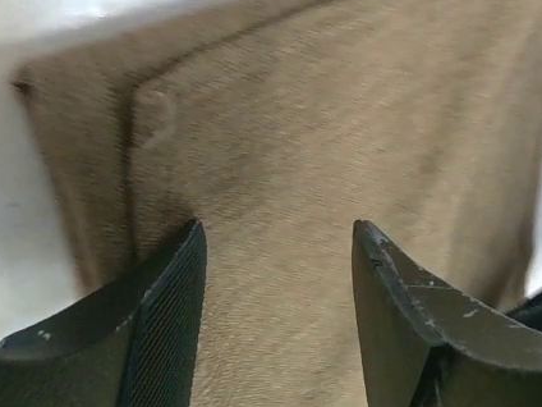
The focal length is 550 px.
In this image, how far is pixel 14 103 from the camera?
0.375 feet

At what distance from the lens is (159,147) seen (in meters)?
0.13

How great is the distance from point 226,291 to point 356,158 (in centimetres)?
6.0

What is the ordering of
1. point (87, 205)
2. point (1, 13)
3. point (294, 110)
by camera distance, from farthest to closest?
point (294, 110)
point (87, 205)
point (1, 13)

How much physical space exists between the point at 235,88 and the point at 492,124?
14.1cm

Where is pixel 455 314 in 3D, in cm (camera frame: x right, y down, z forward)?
(2.8, 1.7, 8.6)

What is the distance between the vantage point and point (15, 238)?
0.13 m

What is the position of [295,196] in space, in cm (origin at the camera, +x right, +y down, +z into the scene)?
(0.8, -0.2, 16.9)

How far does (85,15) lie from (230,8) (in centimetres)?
3.6

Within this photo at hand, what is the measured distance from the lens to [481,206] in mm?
259

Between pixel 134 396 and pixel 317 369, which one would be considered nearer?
pixel 134 396

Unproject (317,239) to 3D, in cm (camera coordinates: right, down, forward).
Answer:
(1.5, 1.2, 18.5)

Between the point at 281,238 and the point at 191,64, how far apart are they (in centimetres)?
6.6

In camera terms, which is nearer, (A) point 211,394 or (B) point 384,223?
(A) point 211,394

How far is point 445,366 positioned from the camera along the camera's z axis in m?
0.07

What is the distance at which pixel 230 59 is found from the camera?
13.4cm

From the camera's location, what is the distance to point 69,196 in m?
0.13

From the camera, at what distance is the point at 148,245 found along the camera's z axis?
0.462 ft

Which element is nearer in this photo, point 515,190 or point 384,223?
point 384,223

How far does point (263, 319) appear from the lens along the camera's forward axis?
0.597 feet

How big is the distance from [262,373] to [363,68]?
10.6 cm

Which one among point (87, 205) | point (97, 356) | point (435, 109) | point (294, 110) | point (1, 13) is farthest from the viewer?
point (435, 109)
